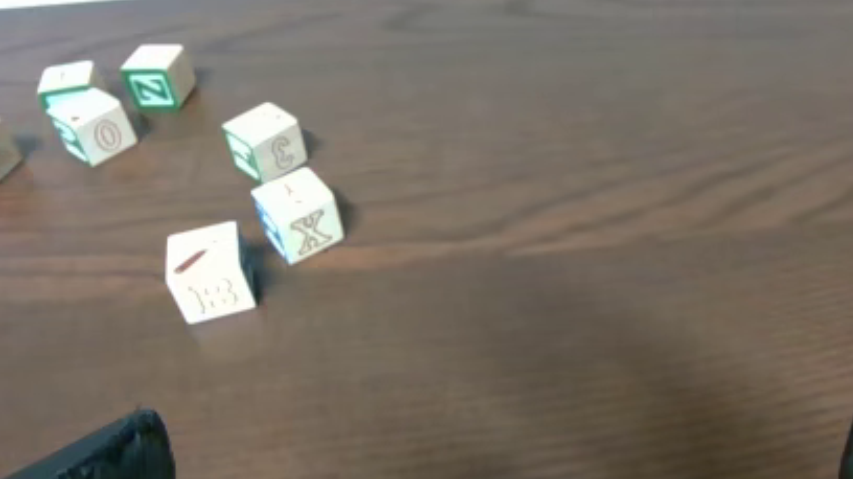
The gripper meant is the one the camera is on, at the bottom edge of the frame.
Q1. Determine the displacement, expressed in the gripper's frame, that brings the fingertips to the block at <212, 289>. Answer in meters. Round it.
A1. Shift 0.12 m to the left, 0.08 m down and 0.18 m forward.

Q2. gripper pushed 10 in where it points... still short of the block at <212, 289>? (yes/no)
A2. No.

